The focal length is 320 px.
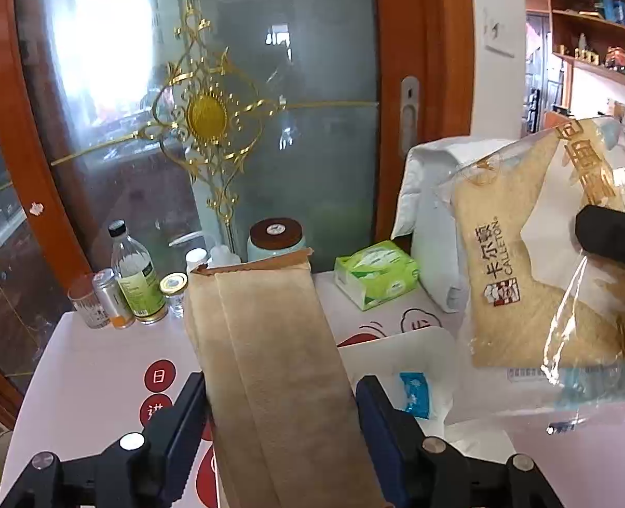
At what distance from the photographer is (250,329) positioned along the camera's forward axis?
114 millimetres

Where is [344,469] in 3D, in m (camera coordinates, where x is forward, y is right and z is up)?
(0.089, 0.013, -0.071)

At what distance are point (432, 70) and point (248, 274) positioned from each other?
55.2 cm

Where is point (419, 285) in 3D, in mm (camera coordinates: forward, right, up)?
(606, 211, -57)

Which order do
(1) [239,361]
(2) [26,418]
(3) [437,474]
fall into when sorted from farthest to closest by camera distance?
(2) [26,418] → (1) [239,361] → (3) [437,474]

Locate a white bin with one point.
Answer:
(384,355)

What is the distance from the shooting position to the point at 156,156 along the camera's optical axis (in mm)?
481

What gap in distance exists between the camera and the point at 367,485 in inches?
3.45

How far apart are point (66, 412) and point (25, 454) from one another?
117 millimetres

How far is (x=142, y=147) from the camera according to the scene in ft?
1.527

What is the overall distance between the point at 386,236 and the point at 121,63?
599mm

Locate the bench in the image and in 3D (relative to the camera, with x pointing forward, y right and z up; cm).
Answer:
(99,364), at (44.8, -37.6, -18.6)

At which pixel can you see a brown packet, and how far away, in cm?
(281, 406), 9.9 cm

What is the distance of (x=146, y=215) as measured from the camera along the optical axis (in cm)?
53.2

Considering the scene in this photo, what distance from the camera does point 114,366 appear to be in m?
0.446

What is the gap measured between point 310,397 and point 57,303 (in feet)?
5.962

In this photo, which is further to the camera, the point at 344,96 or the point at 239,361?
the point at 344,96

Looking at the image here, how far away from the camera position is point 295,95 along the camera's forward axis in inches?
19.30

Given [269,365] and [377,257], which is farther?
[377,257]

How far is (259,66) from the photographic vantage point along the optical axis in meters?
0.449
